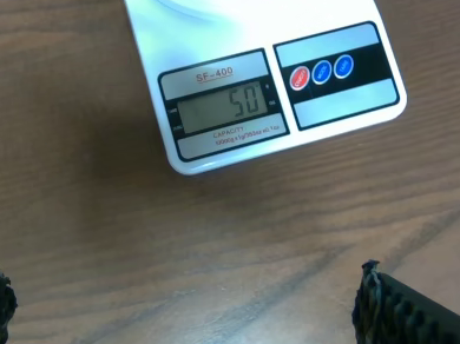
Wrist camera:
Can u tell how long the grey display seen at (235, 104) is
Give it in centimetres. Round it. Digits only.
5
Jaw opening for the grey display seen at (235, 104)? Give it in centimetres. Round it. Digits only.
2
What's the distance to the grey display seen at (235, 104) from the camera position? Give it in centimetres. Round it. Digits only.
23
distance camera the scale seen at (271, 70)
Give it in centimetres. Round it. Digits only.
23
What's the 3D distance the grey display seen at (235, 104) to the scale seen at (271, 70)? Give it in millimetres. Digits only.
31
